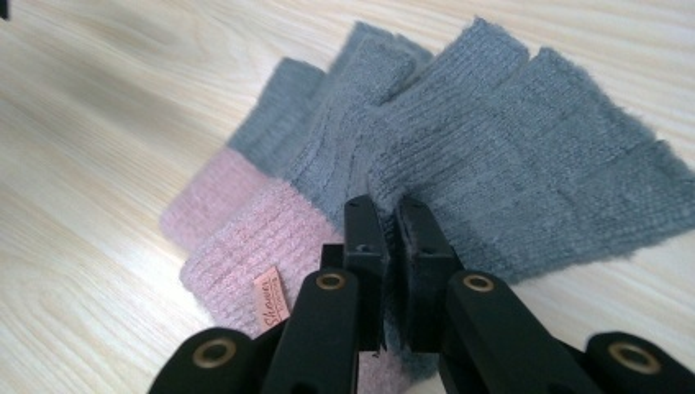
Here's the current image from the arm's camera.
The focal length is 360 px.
How far away does the labelled glove located at (508, 164) sit from the point where this was shot, in millimeters?
101 millimeters
How far away does pixel (600, 294) sit from the point where this was shot, in millimeters?
154 millimeters
How far away does pixel (145, 199) sit from the point where this was shot, in millimeters?
199 millimeters
How far away does pixel (64, 325) sit from the point where this was shot, in millimeters?
184 millimeters
